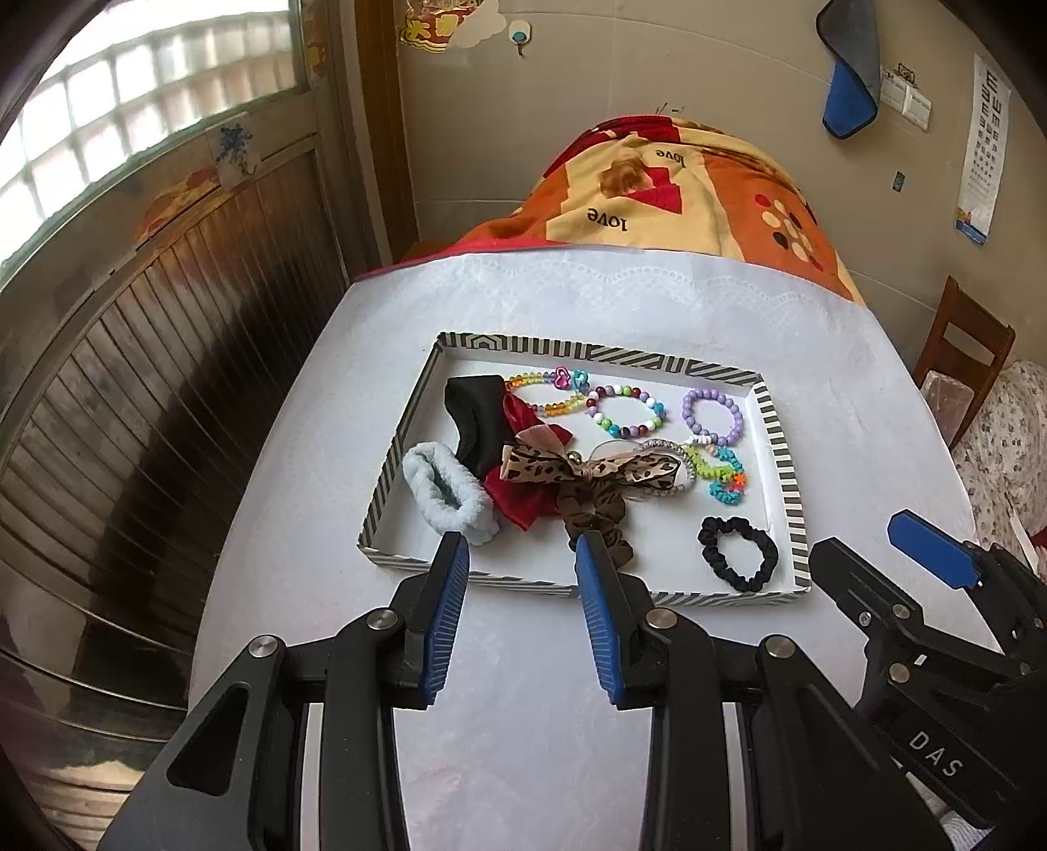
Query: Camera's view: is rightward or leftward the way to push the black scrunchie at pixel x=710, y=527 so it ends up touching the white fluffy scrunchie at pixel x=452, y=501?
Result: Leftward.
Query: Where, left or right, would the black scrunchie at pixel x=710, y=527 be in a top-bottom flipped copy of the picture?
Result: Right.
